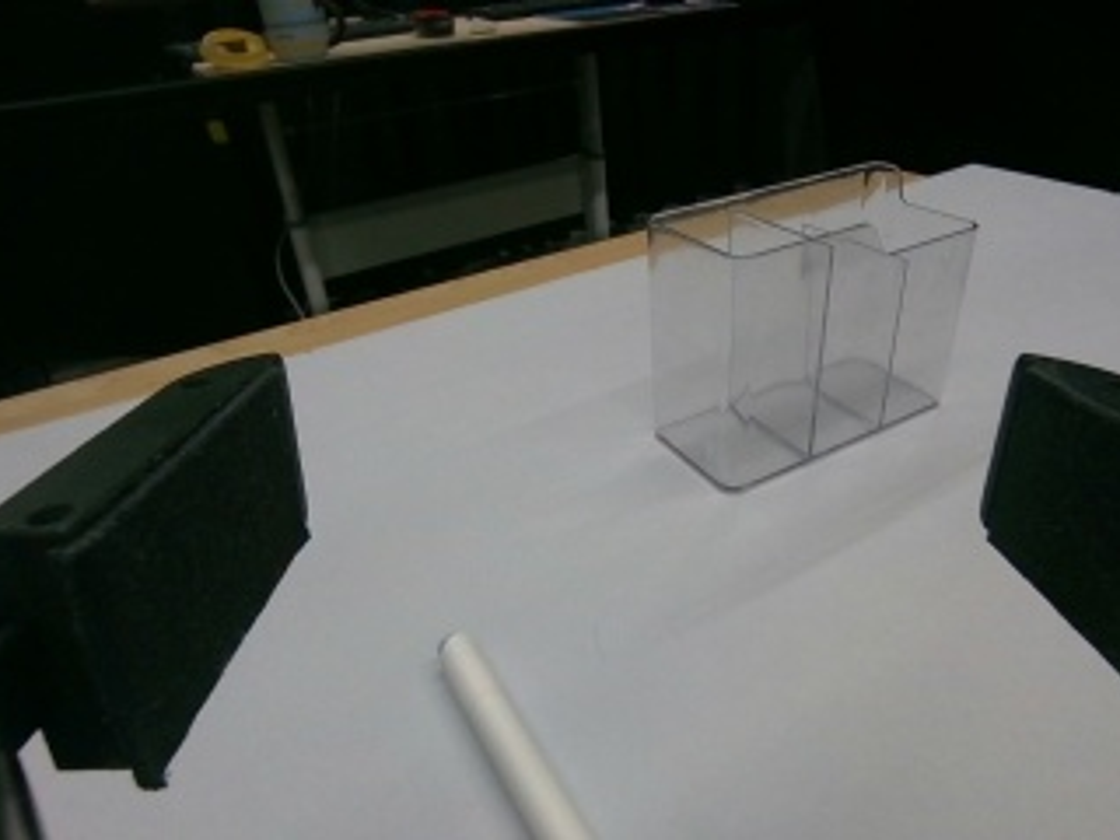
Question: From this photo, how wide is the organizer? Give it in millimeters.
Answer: about 133 millimeters

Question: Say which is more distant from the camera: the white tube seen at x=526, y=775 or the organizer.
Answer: the organizer

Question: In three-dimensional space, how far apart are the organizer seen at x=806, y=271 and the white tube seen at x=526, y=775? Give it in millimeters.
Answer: about 192 millimeters

